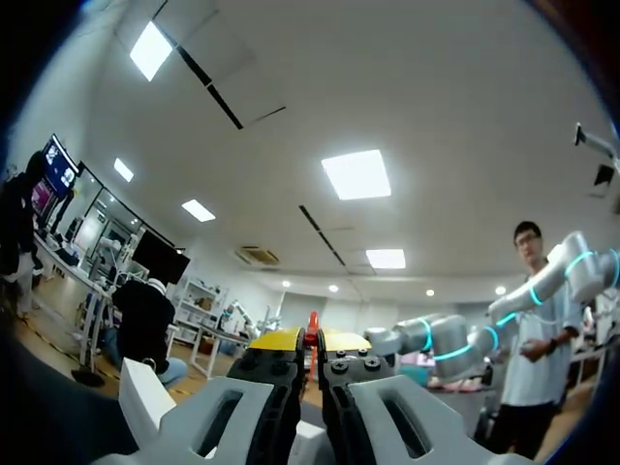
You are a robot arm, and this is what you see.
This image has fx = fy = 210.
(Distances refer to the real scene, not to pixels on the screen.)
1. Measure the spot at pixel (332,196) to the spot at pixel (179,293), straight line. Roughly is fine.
3.9 m
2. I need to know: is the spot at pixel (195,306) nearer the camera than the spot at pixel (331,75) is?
nope
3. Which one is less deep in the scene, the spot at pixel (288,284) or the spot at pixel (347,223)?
the spot at pixel (347,223)
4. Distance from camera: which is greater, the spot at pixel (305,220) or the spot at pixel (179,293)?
the spot at pixel (179,293)
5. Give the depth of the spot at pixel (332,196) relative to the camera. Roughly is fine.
2.4 m
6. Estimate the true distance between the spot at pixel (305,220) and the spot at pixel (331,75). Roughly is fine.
2.0 m
